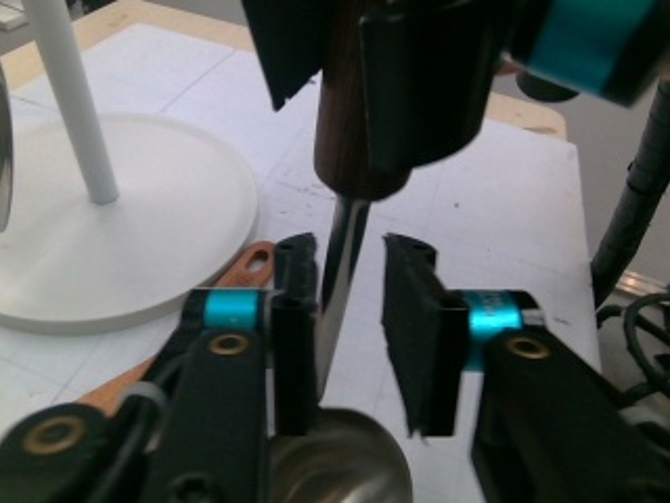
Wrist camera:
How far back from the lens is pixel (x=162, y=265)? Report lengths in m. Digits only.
0.269

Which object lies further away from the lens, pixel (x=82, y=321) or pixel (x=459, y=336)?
pixel (x=82, y=321)

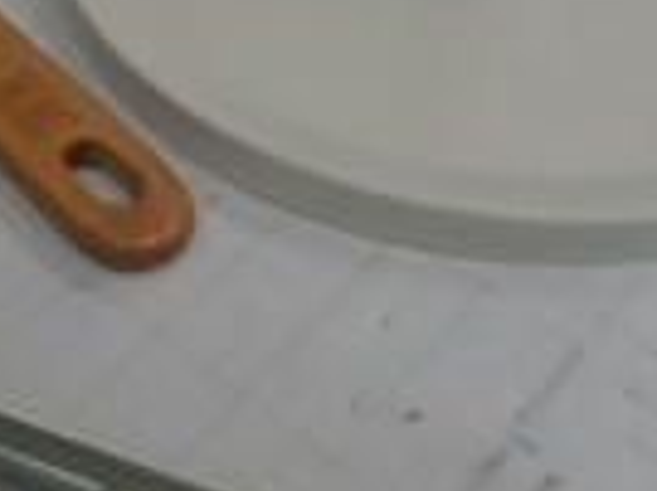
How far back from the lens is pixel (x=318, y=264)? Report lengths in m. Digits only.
0.205

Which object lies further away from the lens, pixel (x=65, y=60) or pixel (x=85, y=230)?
pixel (x=65, y=60)

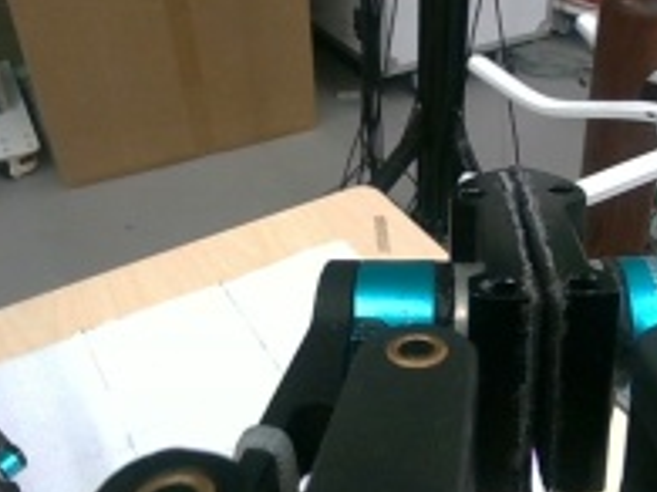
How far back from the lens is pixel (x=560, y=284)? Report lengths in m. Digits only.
0.081

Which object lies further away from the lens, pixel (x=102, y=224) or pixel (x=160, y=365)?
pixel (x=102, y=224)

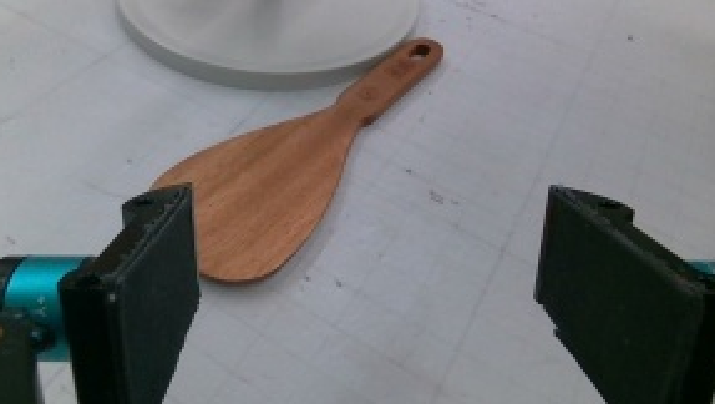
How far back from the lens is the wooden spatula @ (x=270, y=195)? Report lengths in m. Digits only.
0.256

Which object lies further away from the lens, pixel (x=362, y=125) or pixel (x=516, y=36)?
pixel (x=516, y=36)

